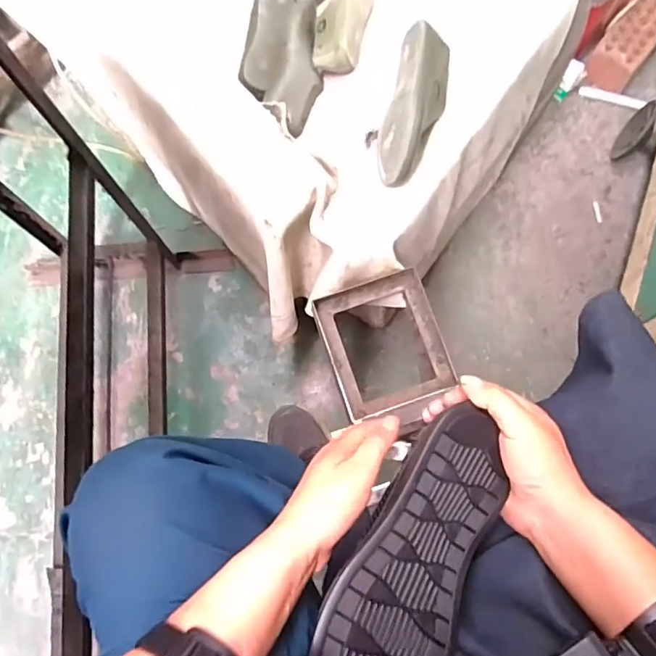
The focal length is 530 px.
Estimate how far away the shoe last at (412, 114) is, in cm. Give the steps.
Edges: (430, 25), (386, 187)
Actual size ≈ 26.5 cm
Apparent size = √((430 − 386)² + (187 − 25)²) = 168 px
Depth = focal length × actual size / apparent size = 530 × 26.5 / 168 = 83.6 cm
